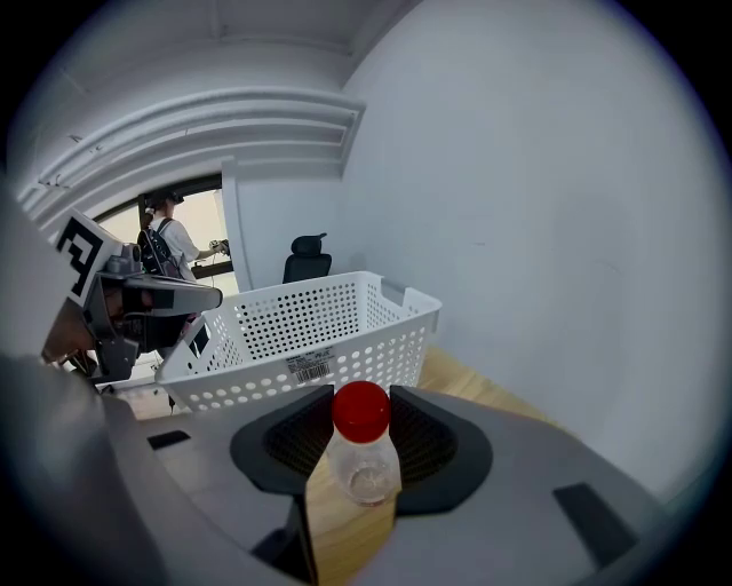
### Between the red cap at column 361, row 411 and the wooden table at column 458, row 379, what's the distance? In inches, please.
Roughly 15.5 inches

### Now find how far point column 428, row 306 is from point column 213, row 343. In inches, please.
Roughly 13.9 inches

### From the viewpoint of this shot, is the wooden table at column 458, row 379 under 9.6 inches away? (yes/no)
No

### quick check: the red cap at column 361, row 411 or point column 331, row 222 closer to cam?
The red cap at column 361, row 411

